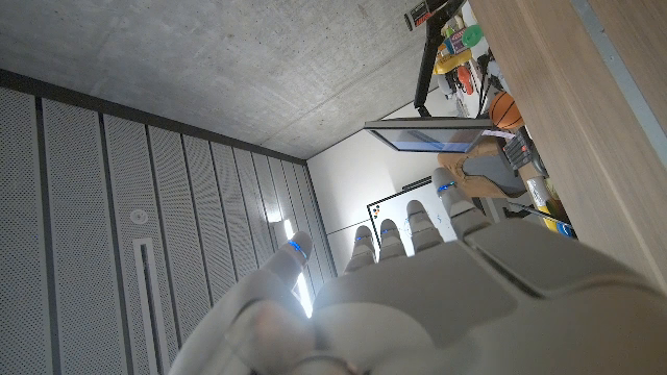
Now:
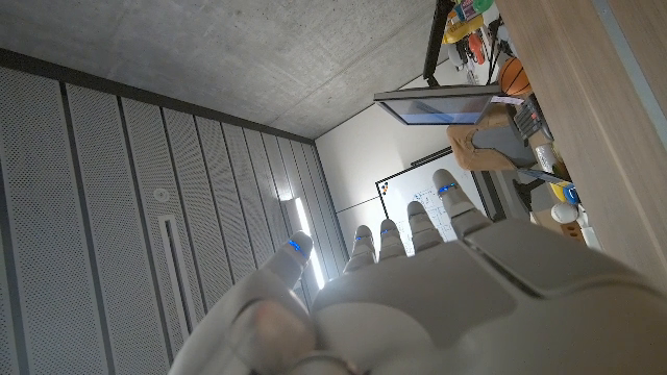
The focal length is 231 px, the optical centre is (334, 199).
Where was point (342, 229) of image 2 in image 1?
[332, 252]
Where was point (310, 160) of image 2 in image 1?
[301, 181]
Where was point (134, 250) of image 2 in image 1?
[103, 278]
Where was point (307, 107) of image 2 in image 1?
[300, 129]
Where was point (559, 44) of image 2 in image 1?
[556, 86]
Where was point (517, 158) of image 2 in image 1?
[506, 186]
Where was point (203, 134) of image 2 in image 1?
[190, 154]
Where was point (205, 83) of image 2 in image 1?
[195, 103]
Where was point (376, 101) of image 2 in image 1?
[367, 129]
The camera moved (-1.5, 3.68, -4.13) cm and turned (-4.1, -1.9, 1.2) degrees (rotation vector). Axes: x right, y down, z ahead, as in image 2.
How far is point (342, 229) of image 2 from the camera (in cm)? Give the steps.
In image 1: (332, 252)
Lens distortion: small
Without the rotation = (332, 252) rotated by (4.1, 1.9, -1.2) degrees = (341, 235)
Shift in y = 235 − 229 = 6 px, too small to triangulate
Depth by eye ≈ 264.6 cm
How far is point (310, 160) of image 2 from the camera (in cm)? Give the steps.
In image 1: (301, 181)
Lens distortion: small
Without the rotation = (301, 181) rotated by (4.1, 1.9, -1.2) degrees = (308, 165)
Shift in y = 165 − 160 = 5 px, too small to triangulate
Depth by eye ≈ 259.1 cm
